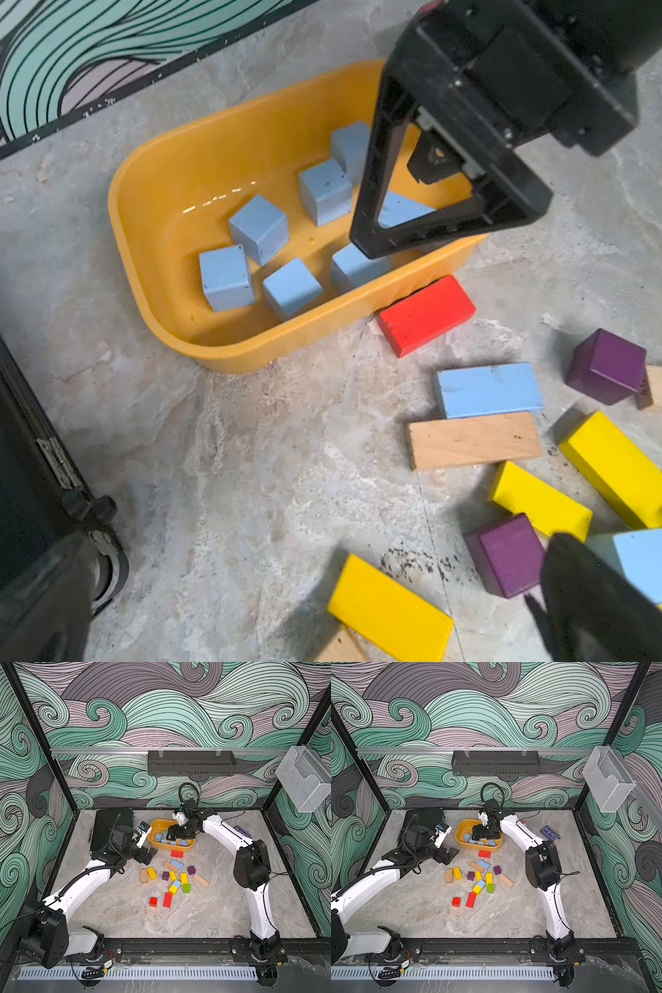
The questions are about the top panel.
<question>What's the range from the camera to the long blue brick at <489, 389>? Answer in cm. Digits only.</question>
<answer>28.1</answer>
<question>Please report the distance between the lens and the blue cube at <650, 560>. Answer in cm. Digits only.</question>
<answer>22.6</answer>
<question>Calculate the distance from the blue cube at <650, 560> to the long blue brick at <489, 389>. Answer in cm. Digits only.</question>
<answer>10.7</answer>
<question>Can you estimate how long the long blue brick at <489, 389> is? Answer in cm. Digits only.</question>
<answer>6.4</answer>
